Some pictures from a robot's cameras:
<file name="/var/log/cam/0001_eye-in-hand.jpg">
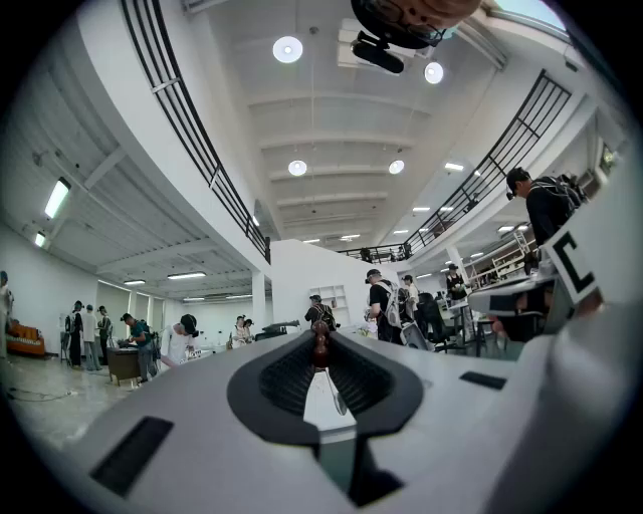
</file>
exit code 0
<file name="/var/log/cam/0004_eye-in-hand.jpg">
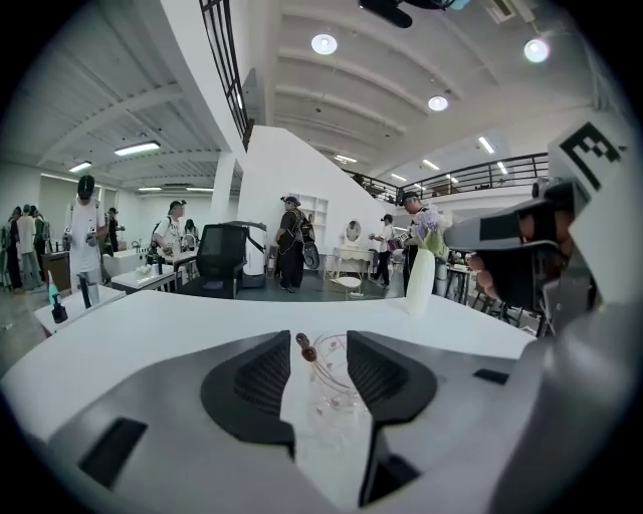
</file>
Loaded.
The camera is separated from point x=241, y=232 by 1.5 metres.
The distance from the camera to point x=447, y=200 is 3.9 metres.
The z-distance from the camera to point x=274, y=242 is 3.6 metres.
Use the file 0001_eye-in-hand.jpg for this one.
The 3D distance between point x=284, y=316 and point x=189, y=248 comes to 3.0 metres.
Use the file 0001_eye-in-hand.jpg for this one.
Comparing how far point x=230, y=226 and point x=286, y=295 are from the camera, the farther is point x=286, y=295.
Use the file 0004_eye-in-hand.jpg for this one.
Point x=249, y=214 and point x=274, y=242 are 0.9 metres apart.
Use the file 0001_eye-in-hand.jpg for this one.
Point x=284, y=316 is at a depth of 4.2 metres.
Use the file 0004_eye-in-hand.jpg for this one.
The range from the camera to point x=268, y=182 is 3.4 metres.
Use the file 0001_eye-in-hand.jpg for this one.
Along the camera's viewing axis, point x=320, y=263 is 4.8 metres out.
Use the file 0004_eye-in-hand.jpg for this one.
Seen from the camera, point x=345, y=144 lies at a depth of 7.1 metres.
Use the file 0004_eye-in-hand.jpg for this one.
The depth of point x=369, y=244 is 4.4 metres.
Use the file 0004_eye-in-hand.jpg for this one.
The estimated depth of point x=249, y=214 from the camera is 3.4 metres.
